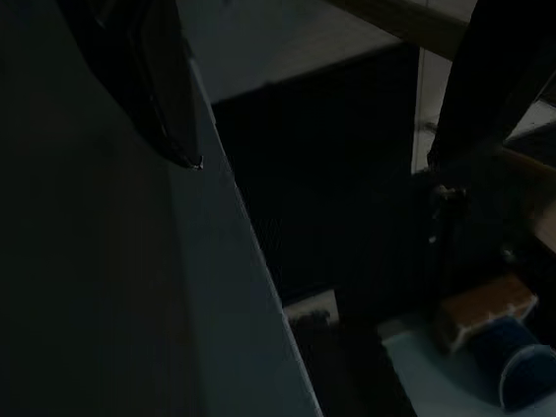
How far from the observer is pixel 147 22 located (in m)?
0.070

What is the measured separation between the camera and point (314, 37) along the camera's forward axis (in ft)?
2.737

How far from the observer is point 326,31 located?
0.832m

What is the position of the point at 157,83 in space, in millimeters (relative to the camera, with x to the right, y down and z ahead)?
(-24, -25, 78)

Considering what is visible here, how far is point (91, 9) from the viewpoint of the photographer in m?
0.064

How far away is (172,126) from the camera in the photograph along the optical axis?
0.089m

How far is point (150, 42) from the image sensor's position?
0.238 ft

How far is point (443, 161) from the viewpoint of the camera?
100mm

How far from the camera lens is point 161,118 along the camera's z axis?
0.277 ft

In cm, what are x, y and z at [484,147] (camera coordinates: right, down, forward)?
(4.7, -1.4, 8.7)

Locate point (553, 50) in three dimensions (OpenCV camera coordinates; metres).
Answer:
(0.049, -0.028, 0.068)

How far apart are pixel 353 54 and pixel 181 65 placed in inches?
33.82

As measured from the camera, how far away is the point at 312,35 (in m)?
0.831
